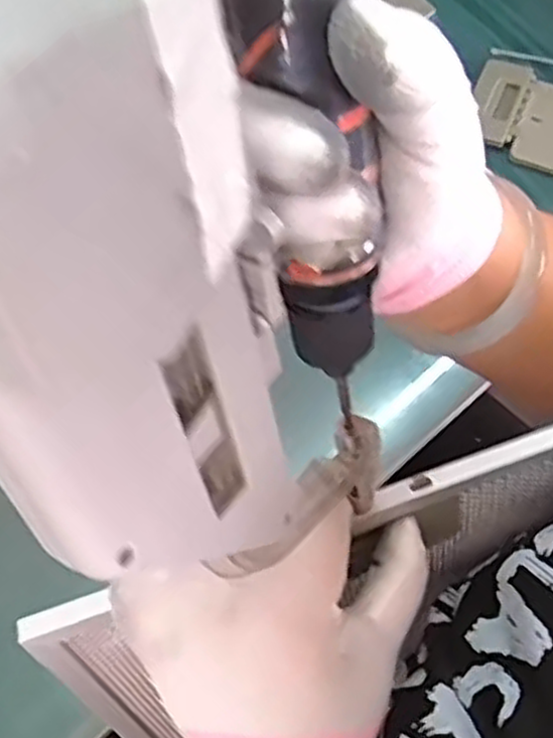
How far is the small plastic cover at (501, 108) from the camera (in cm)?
65.4
